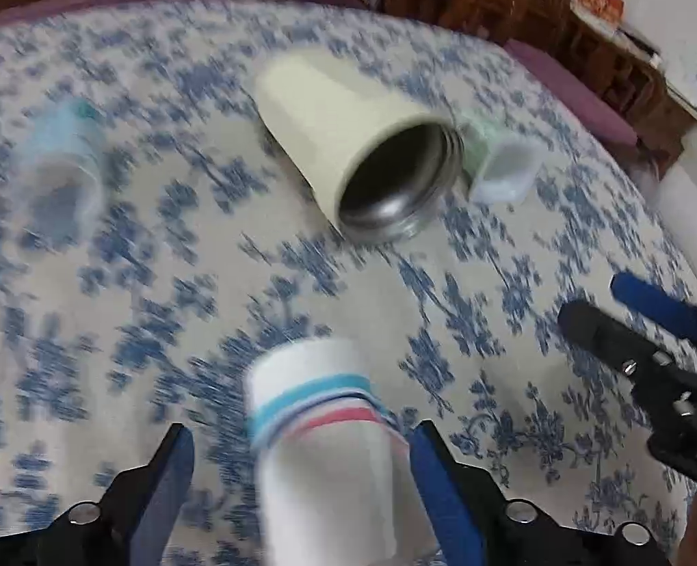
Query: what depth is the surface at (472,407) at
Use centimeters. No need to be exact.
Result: About 21cm.
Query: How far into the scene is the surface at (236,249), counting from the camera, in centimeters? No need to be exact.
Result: About 23cm.
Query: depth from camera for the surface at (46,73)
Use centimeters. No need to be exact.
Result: About 31cm.
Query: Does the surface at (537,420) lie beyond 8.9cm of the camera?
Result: Yes.
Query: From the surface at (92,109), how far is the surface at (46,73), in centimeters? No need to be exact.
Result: About 21cm.
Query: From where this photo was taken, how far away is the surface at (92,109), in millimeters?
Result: About 217mm.
